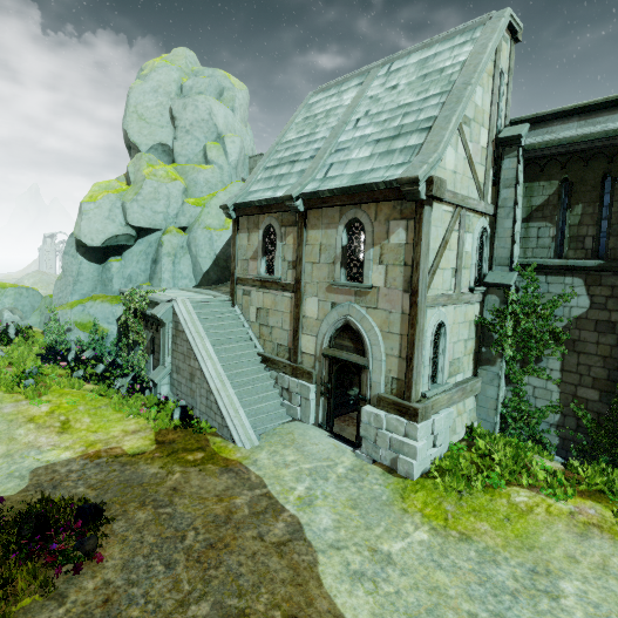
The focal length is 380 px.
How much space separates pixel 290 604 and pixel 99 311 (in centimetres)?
1786

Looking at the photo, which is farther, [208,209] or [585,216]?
[208,209]

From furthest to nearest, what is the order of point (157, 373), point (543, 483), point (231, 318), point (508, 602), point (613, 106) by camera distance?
point (231, 318) → point (157, 373) → point (613, 106) → point (543, 483) → point (508, 602)

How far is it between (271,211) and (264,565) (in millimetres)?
10224

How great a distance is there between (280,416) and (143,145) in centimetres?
1885

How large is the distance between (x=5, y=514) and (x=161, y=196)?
15.8 metres

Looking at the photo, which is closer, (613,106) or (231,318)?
(613,106)

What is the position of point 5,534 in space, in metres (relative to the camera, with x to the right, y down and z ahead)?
(-5.74, 4.22, 7.04)

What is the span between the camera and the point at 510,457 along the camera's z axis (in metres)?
10.0

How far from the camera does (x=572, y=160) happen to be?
36.7 ft

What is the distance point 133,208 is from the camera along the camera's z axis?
62.3ft

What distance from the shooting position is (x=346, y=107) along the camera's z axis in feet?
46.2

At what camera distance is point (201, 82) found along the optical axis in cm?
2241

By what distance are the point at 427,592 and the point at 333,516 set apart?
2.26 meters

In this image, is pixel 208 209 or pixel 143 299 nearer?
pixel 143 299

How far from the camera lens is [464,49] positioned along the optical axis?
11456 mm

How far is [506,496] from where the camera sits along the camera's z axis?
928 cm

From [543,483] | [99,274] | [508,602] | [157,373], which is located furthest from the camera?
[99,274]

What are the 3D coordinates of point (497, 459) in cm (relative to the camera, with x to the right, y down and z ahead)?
(489, 387, 1042)

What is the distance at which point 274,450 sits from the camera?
11.1m

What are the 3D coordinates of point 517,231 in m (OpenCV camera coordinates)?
(6.55, -2.49, 12.13)

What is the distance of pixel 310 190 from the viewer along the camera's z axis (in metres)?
11.7

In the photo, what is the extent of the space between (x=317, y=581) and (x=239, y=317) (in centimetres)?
990
